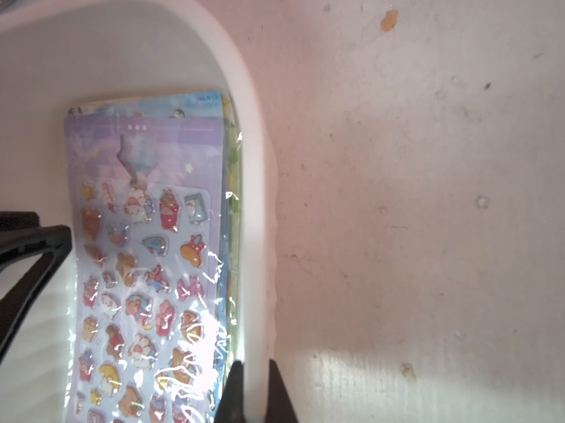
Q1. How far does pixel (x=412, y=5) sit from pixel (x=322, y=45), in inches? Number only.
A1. 1.5

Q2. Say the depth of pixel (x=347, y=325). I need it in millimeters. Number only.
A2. 128

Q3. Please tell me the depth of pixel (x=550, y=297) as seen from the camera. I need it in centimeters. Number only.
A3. 11.2

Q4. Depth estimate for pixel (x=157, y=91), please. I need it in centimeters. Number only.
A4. 12.5

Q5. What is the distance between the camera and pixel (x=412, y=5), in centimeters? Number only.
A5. 12.3

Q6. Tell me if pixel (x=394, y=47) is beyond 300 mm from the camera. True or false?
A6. false

